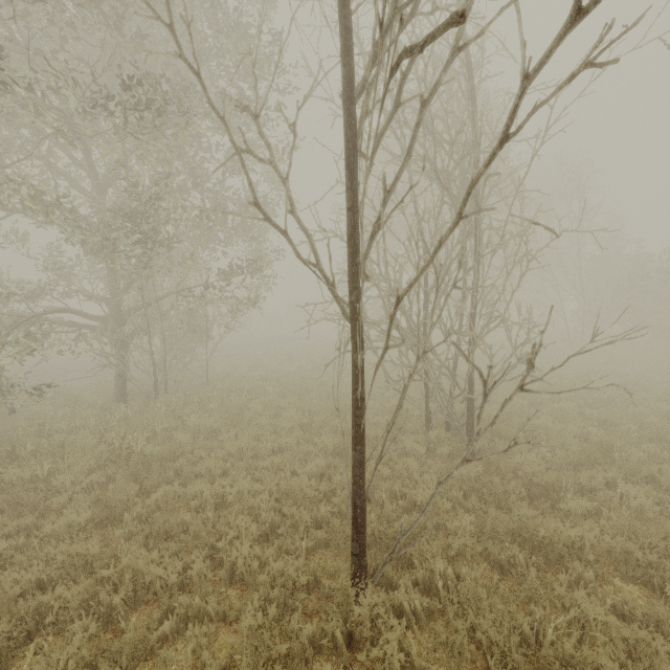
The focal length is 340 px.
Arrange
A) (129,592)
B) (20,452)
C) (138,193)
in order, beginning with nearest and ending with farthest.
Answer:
(129,592)
(20,452)
(138,193)

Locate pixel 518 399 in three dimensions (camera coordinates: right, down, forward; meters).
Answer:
(6.03, 2.11, 11.00)

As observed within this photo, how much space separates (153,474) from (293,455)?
2.75m

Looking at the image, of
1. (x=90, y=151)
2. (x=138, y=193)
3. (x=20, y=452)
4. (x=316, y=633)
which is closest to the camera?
(x=316, y=633)

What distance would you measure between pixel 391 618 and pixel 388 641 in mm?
304

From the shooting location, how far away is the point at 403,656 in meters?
3.05

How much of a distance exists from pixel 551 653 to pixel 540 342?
283 cm

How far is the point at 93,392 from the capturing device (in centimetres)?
1339

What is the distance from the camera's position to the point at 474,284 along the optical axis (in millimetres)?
6992

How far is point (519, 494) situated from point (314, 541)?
3.76 meters

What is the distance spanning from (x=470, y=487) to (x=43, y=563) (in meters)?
6.76

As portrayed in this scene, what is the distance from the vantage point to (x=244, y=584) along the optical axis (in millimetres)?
4477

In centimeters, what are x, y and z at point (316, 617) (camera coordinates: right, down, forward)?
(-22, 335, 398)

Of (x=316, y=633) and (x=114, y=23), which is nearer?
(x=316, y=633)

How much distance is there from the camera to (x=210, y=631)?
3617 millimetres

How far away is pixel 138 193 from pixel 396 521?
32.6 ft

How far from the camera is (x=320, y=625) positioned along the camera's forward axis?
3.56 m

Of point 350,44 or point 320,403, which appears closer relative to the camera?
point 350,44

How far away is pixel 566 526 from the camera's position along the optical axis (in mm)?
4598

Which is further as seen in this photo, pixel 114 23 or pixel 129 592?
pixel 114 23

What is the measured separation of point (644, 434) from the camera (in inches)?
326

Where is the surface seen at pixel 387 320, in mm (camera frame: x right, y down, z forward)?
(1314, -351, 8328)

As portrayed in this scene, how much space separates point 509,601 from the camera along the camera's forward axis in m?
3.82
